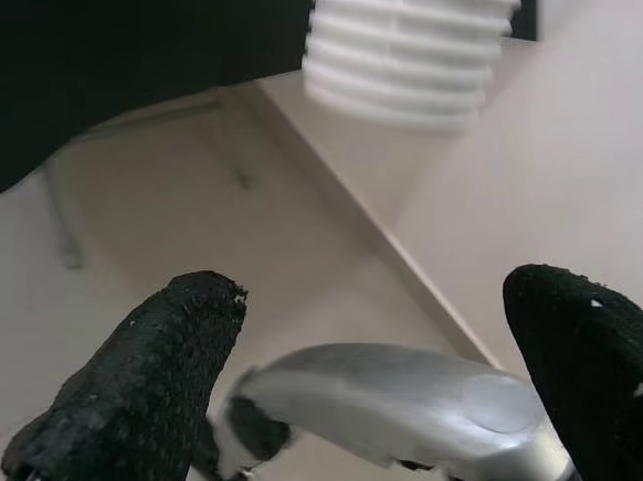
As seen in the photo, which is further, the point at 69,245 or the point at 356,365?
the point at 69,245

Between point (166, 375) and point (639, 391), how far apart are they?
0.218ft

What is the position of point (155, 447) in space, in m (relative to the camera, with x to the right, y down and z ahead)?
(-0.023, 0.029, 0.062)

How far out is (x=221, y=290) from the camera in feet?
0.30

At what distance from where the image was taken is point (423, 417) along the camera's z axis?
293 mm

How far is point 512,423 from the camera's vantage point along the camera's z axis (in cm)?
27.4

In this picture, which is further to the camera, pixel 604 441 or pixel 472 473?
pixel 472 473

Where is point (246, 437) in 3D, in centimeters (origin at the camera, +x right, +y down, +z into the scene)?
(-8.1, 21.5, 48.6)

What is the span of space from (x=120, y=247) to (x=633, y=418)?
0.95m

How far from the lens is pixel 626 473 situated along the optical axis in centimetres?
6.1

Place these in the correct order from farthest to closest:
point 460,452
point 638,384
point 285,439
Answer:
point 285,439
point 460,452
point 638,384

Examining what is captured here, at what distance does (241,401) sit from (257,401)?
44 mm

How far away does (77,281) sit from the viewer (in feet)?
2.78

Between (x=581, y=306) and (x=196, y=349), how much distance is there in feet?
0.22

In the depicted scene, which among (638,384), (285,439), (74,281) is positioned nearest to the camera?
(638,384)

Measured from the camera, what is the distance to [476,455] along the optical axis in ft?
0.89

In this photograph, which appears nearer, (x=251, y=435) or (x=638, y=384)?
(x=638, y=384)

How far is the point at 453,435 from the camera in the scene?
11.05 inches

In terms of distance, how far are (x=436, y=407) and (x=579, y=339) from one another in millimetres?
243

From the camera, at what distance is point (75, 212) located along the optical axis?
89.2 cm

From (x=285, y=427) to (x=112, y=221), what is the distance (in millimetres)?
635

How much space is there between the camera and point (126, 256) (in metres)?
0.90

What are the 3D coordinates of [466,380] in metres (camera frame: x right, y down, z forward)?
(0.101, 0.097, 0.307)
